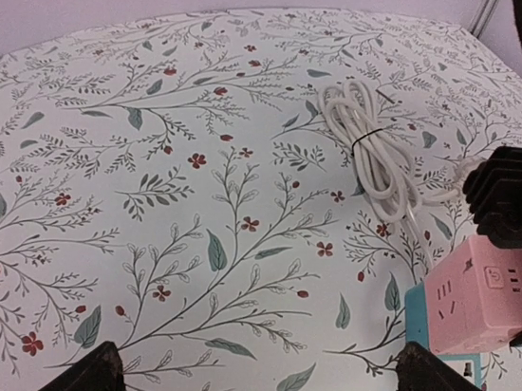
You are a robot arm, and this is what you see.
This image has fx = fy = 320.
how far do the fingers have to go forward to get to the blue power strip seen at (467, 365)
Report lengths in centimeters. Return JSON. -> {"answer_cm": 4.7}
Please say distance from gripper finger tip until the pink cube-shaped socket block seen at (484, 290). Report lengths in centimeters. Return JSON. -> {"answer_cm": 13.1}
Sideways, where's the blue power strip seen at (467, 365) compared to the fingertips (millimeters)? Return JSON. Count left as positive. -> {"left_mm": -144}
